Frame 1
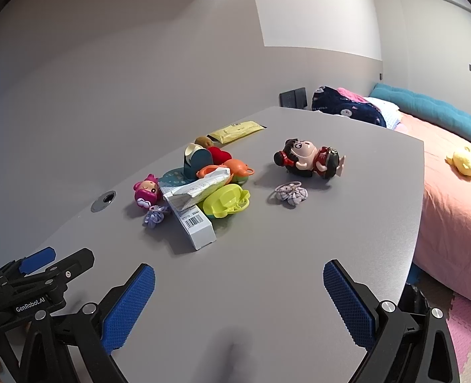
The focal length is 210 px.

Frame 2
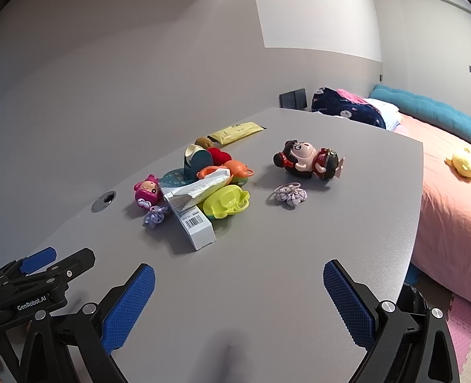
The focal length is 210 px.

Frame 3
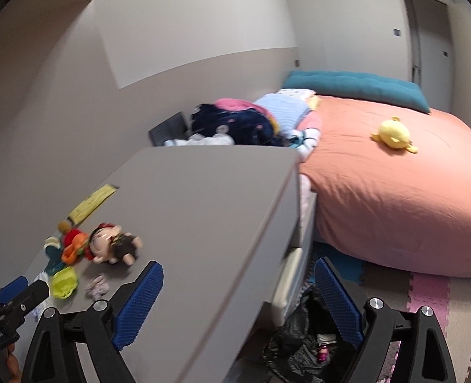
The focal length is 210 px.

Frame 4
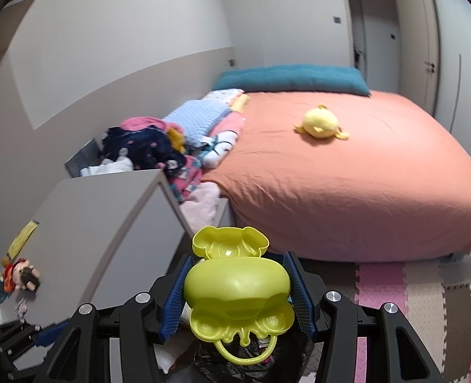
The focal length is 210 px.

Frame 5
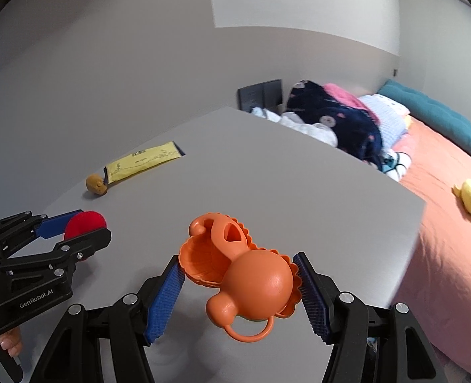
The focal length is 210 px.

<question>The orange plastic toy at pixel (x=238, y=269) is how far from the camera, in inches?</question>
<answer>3.6 inches.</answer>
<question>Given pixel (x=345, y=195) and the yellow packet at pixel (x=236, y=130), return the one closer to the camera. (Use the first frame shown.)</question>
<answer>Pixel (x=345, y=195).</answer>
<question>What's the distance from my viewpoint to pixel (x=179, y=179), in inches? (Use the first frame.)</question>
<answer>12.2 inches.</answer>
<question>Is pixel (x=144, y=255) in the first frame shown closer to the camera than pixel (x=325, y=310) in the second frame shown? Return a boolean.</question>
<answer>False</answer>
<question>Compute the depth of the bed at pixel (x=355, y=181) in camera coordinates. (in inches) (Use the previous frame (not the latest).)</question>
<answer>26.5 inches.</answer>
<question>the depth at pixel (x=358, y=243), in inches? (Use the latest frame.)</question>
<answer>7.5 inches.</answer>
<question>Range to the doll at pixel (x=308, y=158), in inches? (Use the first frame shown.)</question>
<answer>10.6 inches.</answer>
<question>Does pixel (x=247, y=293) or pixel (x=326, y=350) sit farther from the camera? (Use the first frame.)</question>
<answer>Pixel (x=247, y=293).</answer>
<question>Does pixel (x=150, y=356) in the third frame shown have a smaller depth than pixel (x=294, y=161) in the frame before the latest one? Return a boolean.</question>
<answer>True</answer>
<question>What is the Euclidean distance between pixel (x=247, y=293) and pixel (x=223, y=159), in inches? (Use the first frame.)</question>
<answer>8.9 inches.</answer>
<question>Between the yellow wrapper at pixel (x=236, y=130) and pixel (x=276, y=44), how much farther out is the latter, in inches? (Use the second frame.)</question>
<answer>4.8 inches.</answer>
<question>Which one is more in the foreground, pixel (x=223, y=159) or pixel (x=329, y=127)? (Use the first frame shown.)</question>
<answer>Pixel (x=223, y=159).</answer>
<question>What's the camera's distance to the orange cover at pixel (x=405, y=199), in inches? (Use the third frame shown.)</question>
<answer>23.1 inches.</answer>
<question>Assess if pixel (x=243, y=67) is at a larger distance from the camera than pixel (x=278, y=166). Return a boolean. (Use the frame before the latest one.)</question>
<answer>True</answer>
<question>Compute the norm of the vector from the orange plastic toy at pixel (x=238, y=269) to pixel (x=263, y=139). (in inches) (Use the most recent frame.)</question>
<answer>12.1 inches.</answer>
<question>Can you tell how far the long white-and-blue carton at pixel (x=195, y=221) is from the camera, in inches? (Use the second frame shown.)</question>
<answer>8.8 inches.</answer>
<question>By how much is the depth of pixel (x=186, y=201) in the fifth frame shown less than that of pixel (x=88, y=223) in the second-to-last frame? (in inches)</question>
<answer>1.8 inches.</answer>
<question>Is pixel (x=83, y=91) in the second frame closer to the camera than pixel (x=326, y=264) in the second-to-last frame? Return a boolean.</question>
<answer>True</answer>
